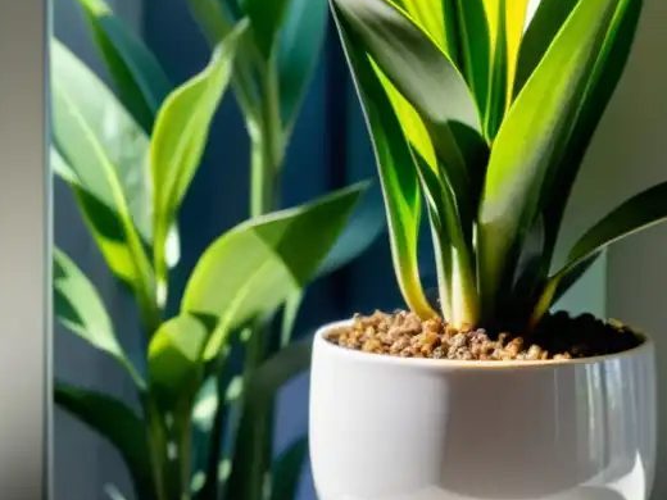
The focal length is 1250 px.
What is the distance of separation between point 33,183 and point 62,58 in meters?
0.09

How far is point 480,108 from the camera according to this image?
24.7 inches

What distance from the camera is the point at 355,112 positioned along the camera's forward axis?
79cm

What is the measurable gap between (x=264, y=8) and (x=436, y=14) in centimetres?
19

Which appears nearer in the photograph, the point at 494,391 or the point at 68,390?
the point at 494,391

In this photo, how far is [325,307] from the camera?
2.62 feet

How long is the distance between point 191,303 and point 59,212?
4.1 inches

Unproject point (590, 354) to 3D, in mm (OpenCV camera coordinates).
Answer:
(122, 50, 593)

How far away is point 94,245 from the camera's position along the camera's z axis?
2.66ft

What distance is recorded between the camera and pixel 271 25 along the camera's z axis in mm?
782

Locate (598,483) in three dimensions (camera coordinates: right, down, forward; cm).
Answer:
(12, 11, 57)

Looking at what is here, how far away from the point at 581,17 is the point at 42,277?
389 millimetres

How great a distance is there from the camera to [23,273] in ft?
2.50

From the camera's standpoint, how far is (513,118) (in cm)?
56

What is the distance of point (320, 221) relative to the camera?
75 centimetres

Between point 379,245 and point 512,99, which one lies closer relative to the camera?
point 512,99

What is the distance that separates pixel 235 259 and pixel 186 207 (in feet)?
0.24

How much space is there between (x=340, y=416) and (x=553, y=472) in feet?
0.34

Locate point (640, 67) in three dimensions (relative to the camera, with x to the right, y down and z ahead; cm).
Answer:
(18, -11, 72)

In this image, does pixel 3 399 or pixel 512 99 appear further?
pixel 3 399

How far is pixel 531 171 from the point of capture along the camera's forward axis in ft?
1.88
